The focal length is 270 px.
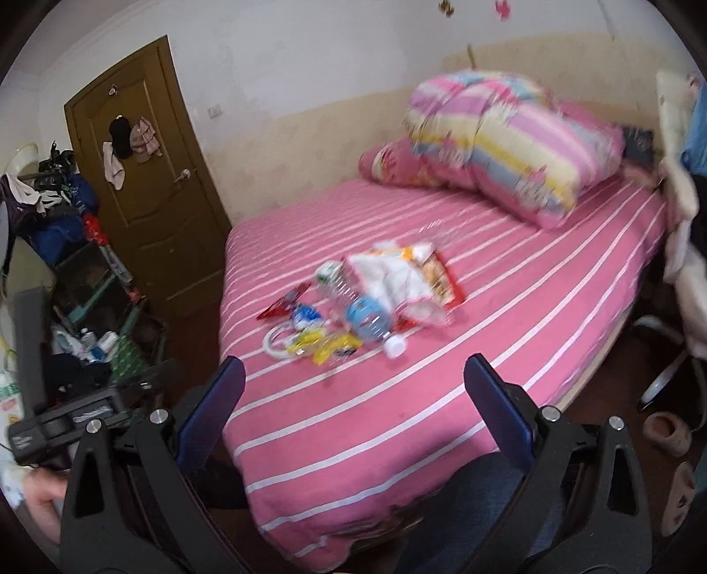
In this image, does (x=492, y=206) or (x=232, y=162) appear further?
(x=232, y=162)

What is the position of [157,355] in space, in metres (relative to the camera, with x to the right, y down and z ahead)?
(-1.315, 0.474, 1.428)

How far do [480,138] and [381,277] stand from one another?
530 millimetres

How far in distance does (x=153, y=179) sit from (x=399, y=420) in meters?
1.947

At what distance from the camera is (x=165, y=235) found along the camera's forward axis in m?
1.557

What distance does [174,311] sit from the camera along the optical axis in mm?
1792

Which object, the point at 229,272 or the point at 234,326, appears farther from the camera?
the point at 229,272

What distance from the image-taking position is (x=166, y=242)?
5.175 feet

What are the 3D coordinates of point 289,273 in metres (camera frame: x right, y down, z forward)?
(-0.183, -0.030, 0.762)

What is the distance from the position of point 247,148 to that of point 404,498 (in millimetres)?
1966

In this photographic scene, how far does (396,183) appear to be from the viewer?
46.92 inches

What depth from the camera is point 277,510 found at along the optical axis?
0.269 meters

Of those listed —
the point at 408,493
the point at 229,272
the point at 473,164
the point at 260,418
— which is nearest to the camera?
the point at 408,493

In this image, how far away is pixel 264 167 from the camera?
5.583 ft

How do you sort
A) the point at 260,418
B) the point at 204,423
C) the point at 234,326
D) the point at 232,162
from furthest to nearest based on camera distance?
the point at 232,162, the point at 234,326, the point at 260,418, the point at 204,423

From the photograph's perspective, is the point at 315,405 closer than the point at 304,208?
Yes

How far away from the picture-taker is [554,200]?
20.00 inches

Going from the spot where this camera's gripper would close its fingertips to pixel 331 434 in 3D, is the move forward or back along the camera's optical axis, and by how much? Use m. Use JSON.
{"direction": "forward", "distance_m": 0.209}

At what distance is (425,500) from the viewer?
0.957 ft

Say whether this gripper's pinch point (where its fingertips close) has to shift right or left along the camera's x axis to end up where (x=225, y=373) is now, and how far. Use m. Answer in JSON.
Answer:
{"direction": "left", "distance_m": 0.051}

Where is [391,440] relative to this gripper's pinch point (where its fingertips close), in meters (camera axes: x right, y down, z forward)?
(0.050, 0.175, 0.193)

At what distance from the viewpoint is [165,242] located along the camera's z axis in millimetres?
1571

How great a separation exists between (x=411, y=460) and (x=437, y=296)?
0.240 metres

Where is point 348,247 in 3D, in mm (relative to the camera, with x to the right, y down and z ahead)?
(-16, -108, 792)

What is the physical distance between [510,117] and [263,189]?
1.631m

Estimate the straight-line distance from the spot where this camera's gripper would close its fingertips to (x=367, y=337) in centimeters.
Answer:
30.2

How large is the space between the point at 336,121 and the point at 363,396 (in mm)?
1939
